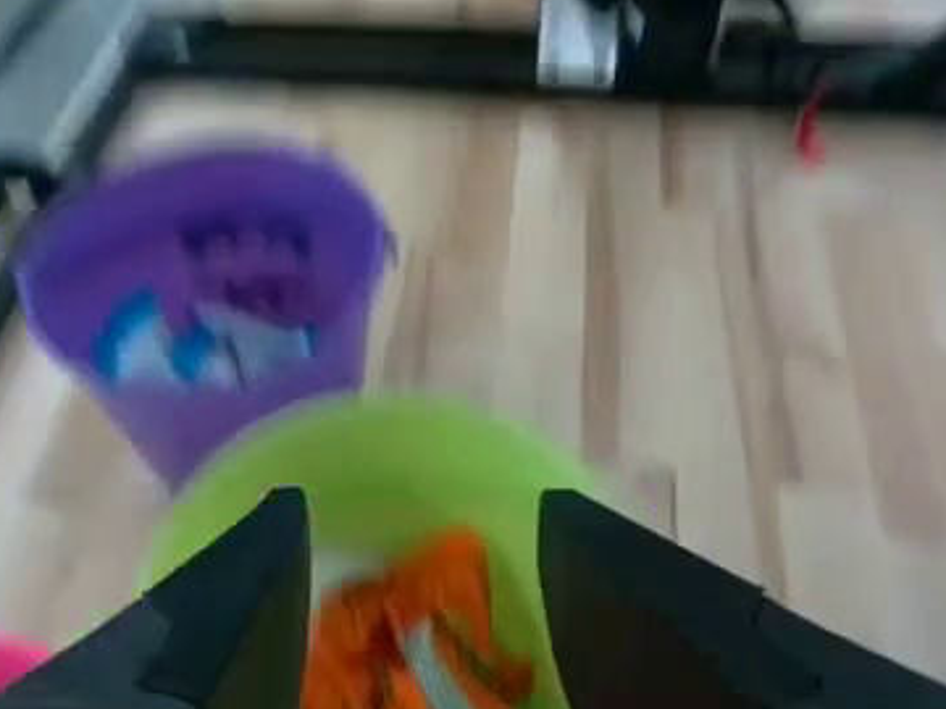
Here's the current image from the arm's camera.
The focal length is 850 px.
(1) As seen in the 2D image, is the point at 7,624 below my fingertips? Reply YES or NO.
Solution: YES
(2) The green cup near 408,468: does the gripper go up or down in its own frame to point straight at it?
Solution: Down
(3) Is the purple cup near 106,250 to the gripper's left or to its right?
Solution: Left
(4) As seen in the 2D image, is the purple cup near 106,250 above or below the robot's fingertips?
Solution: Above
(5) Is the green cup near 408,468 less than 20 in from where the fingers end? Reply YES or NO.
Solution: YES
